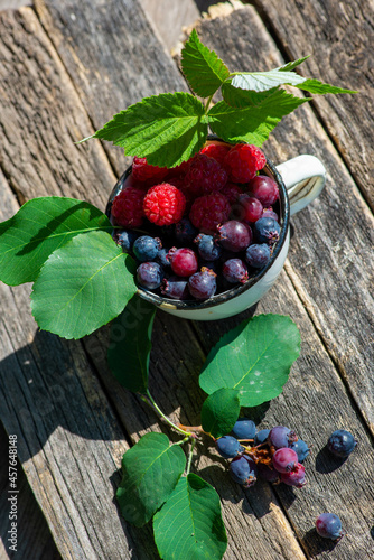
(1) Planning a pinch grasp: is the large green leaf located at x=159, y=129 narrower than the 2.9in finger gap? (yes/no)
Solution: yes
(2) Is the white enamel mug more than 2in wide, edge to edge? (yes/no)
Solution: yes
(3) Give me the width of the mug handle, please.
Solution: About 0.9in, judging by the image.
